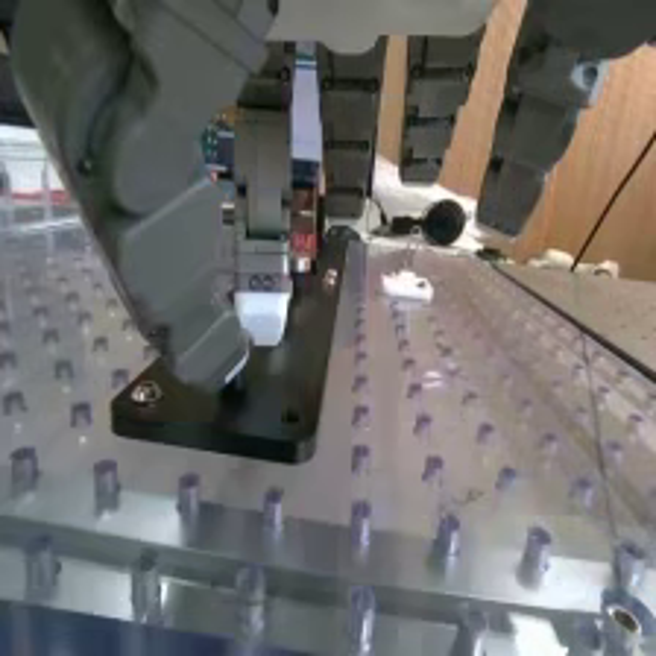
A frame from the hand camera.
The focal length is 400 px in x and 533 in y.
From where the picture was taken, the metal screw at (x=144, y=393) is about 5.4 in away.
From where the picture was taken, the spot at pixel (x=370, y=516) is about 4.5 in away.
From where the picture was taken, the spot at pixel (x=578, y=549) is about 4.4 in away.
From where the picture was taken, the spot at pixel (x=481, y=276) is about 17.0 in away.
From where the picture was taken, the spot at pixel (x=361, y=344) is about 8.8 in away.
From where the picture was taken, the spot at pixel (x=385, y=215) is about 48.9 in away.
